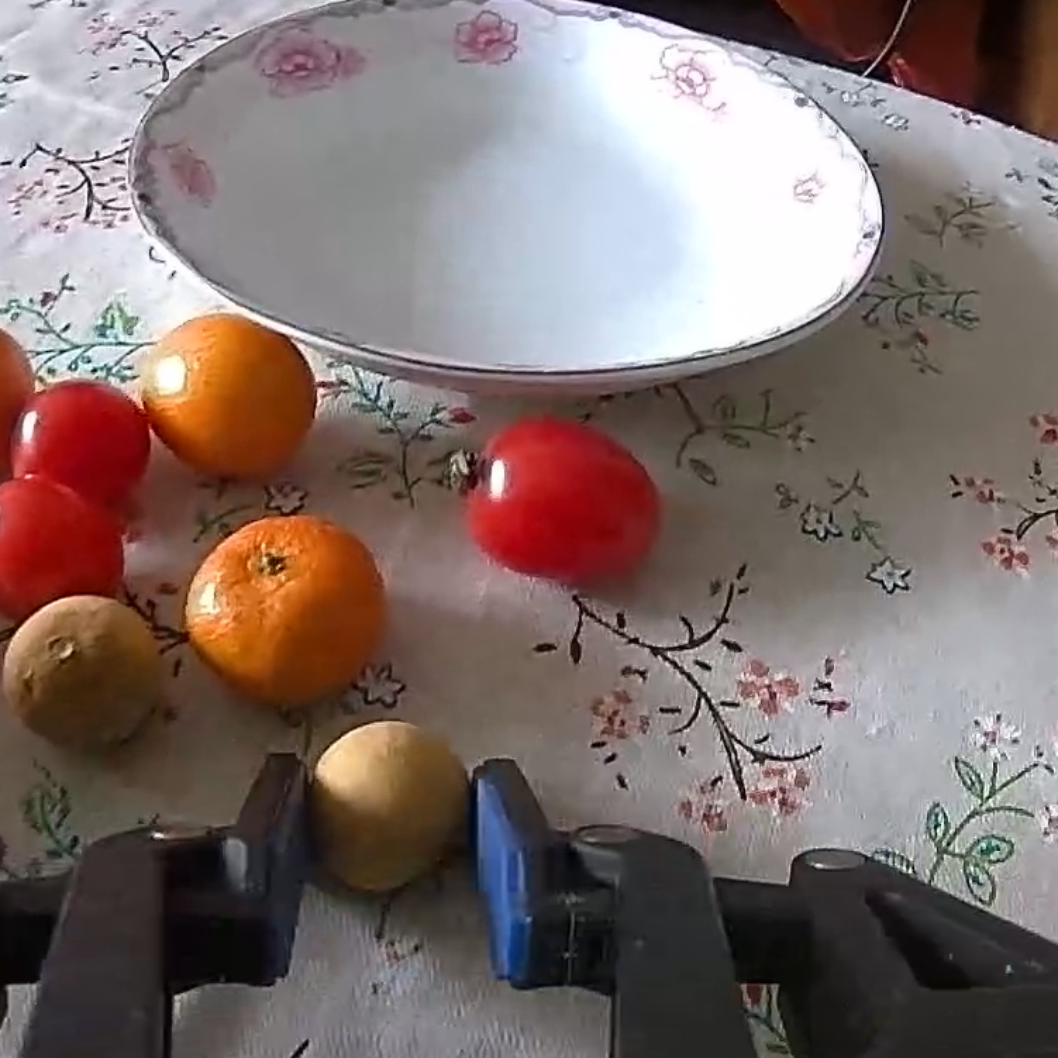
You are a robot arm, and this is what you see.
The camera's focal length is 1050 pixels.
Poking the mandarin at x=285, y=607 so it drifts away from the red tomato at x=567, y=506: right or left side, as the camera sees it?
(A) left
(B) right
(B) right
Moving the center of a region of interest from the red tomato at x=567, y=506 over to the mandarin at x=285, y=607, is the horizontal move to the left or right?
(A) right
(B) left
(B) left
